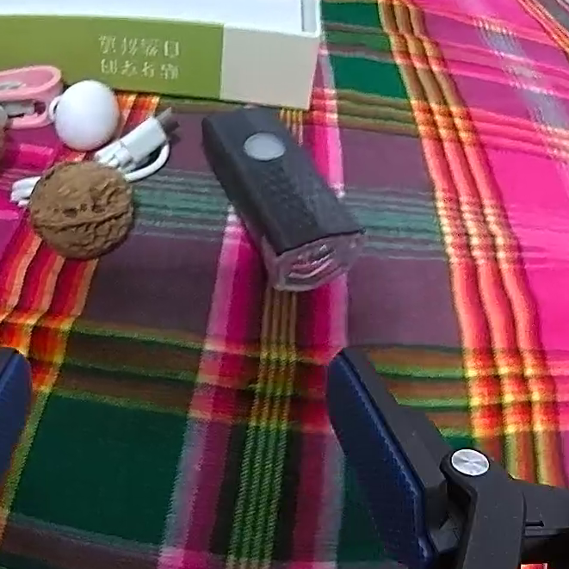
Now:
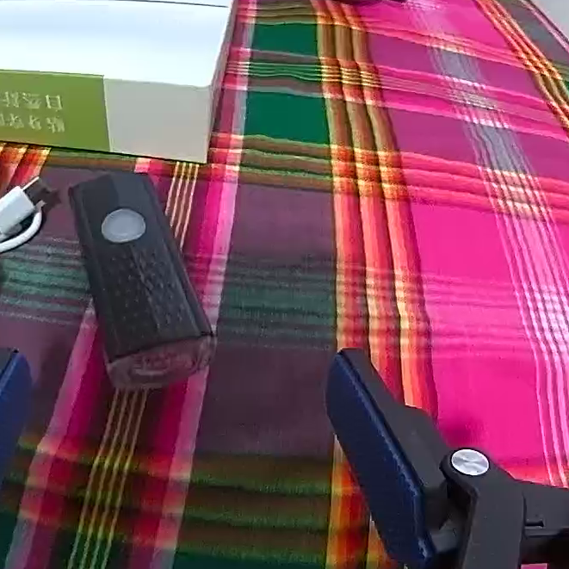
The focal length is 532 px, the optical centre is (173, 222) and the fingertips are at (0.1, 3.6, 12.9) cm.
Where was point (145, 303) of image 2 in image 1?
[302, 205]
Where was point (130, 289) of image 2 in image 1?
[285, 195]
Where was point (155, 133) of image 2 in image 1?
[267, 80]
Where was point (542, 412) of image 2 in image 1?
out of view
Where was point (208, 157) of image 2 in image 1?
[310, 105]
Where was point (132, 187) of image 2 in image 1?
[262, 118]
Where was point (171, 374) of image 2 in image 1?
[323, 273]
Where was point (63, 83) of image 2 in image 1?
[183, 30]
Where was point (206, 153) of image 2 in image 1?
[309, 101]
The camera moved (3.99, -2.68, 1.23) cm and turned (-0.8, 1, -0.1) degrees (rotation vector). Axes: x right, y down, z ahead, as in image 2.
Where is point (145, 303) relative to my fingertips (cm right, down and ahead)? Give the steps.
Same point in image 1: (302, 205)
Lens distortion: small
Corrected for the turn = (302, 205) rotated by (0.8, -1, 0.1) degrees = (292, 198)
Shift in x = 292 - 145 = 147 px
Pixels from centre = 292 - 173 = 119 px
Depth = (focal length * move right - pixels from centre * move ahead) / shift = (532 * 3.99 - 119 * 1.23) / 147 = (2122.68 - 146.37) / 147 = 1976.31 / 147 = 13.4 cm
Right of the camera = (x - centre x) * depth / focal length = (145 - 173) * 13.4 / 532 = -0.7 cm
Down from the camera = (y - centre y) * depth / focal length = (303 - 222) * 13.4 / 532 = 2.0 cm
Offset = (right, down, depth) - fingertips = (-0.7, 2.0, 13.4) - (0.1, 3.6, 12.9) = (-0.8, -1.6, 0.5) cm
Between the fingers? maybe
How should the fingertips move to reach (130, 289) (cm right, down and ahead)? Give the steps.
Same point in image 1: (285, 195)
Lens distortion: small
Corrected for the turn = (285, 195) rotated by (0.8, -1, 0.1) degrees = (275, 188)
Shift in x = 275 - 130 = 145 px
Pixels from centre = 275 - 173 = 102 px
Depth = (focal length * move right - pixels from centre * move ahead) / shift = (532 * 3.99 - 102 * 1.23) / 145 = (2122.68 - 125.46) / 145 = 1997.22 / 145 = 13.8 cm
Right of the camera = (x - centre x) * depth / focal length = (130 - 173) * 13.8 / 532 = -1.1 cm
Down from the camera = (y - centre y) * depth / focal length = (289 - 222) * 13.8 / 532 = 1.7 cm
Offset = (right, down, depth) - fingertips = (-1.1, 1.7, 13.8) - (0.1, 3.6, 12.9) = (-1.2, -1.9, 0.9) cm
Between the fingers? maybe
